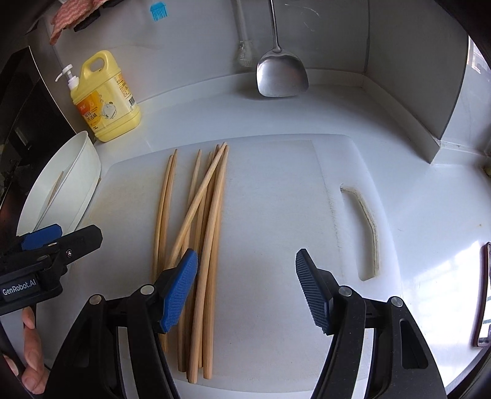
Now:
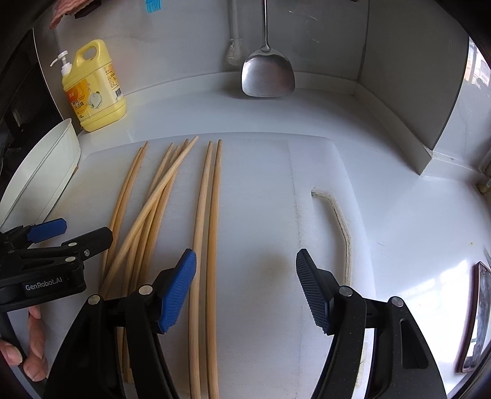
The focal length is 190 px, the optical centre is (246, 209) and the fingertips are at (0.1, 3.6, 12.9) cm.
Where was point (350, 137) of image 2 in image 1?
[365, 132]
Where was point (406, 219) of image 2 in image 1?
[420, 206]
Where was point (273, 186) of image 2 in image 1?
[307, 185]
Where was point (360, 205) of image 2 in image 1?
[381, 196]
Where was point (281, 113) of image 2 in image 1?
[300, 112]
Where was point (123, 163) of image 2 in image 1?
[153, 172]
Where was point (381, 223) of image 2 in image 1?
[400, 211]
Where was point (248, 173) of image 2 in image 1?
[281, 174]
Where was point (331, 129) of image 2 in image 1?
[347, 125]
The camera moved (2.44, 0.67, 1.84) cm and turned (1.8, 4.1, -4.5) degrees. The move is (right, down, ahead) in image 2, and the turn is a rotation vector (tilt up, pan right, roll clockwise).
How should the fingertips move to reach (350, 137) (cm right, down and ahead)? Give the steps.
Match in image 1: (365, 132)
Lens distortion: too large to triangulate
Depth: about 23.1 cm
Right of the camera: about 15.1 cm
Down from the camera: about -10.4 cm
From the fingertips = (right, down, depth) - fingertips = (15.1, -10.4, 23.1) - (0.1, 3.6, 12.9) = (15.0, -14.0, 10.2) cm
Between the fingers? no
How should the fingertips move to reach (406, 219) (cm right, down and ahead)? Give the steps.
Match in image 1: (420, 206)
Lens distortion: too large to triangulate
Depth: about 15.3 cm
Right of the camera: about 17.5 cm
Down from the camera: about 1.1 cm
From the fingertips = (right, down, depth) - fingertips = (17.5, 1.1, 15.3) - (0.1, 3.6, 12.9) = (17.4, -2.5, 2.4) cm
Between the fingers? no
